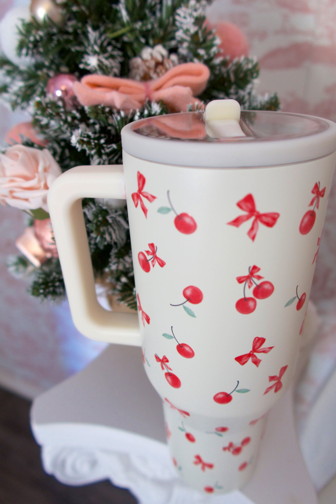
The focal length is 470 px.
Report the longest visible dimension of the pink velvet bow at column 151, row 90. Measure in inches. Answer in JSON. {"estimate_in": 3.7}
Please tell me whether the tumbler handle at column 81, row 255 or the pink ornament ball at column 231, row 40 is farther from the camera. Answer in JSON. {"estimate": "pink ornament ball"}
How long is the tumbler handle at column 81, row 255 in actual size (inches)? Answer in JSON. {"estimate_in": 4.3}
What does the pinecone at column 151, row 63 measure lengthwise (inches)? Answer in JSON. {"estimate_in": 1.5}
